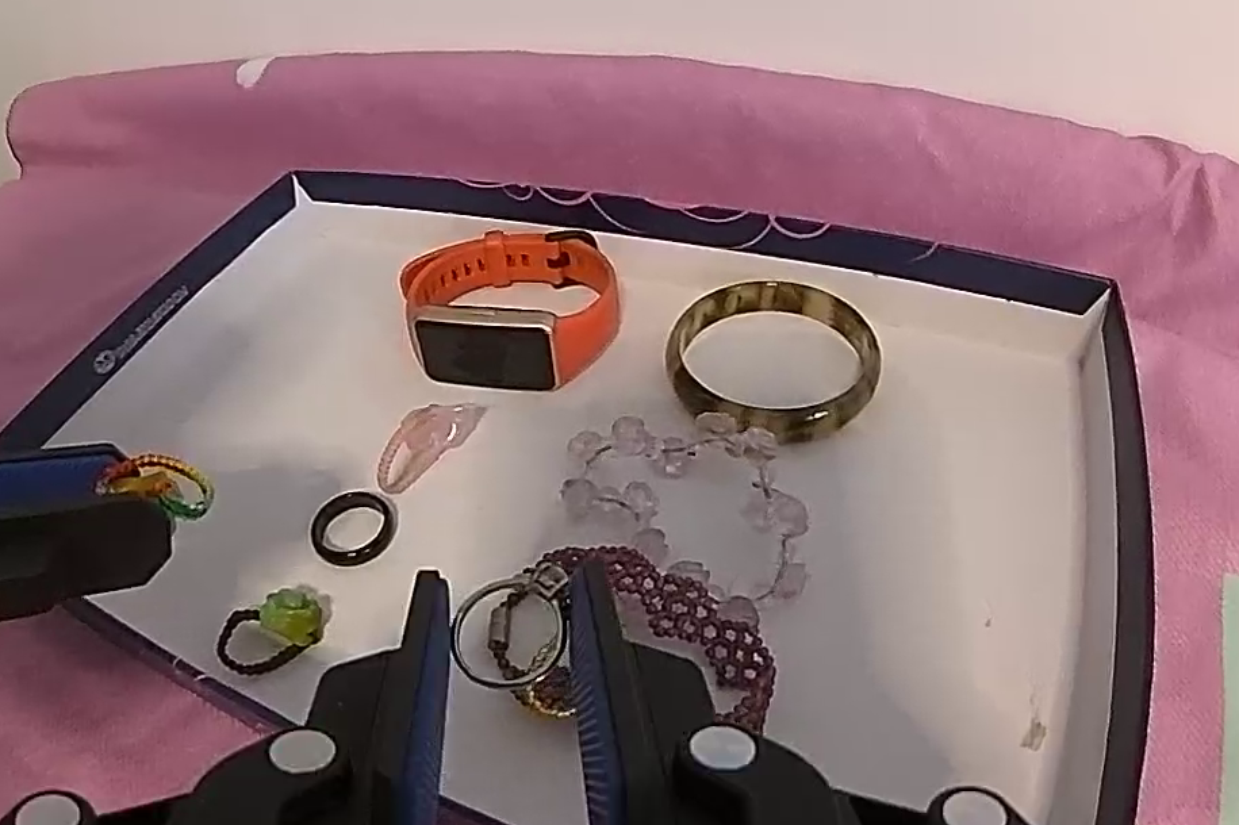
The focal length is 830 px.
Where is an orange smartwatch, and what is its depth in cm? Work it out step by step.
Pixel: (465, 342)
Endpoints: (406, 313), (620, 309)
Span in the image = √((620 − 406)² + (313 − 309)²) = 214 px
True span ≈ 6.2 cm
Depth = focal length × true span ÷ span in the image = 830 × 6.2 ÷ 214 = 24.0 cm
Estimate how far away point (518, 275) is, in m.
0.277
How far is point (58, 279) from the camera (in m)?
0.362
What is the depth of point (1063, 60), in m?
0.230
